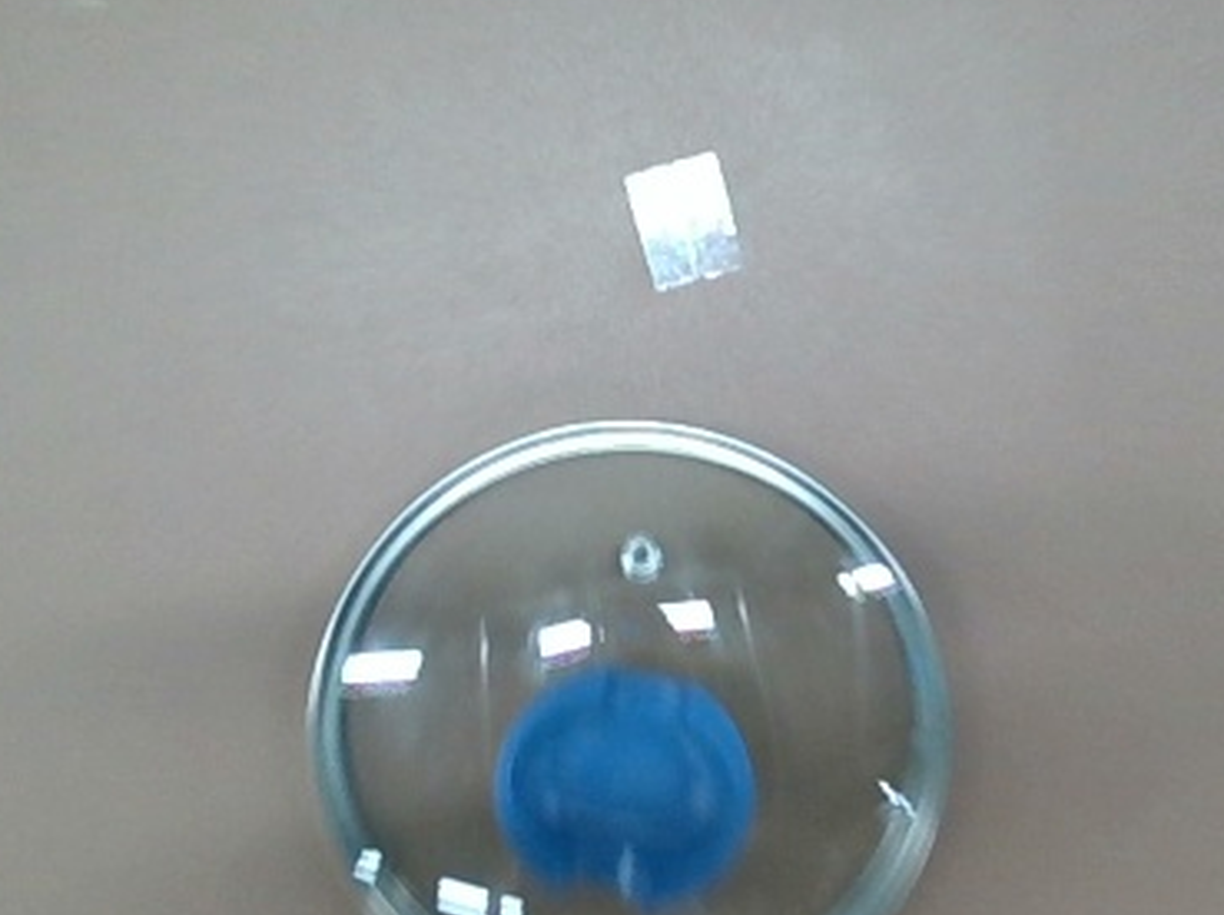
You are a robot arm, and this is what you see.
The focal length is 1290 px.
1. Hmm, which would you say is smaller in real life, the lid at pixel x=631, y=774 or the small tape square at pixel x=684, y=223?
The small tape square.
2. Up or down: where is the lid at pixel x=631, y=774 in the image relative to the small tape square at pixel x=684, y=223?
Down.
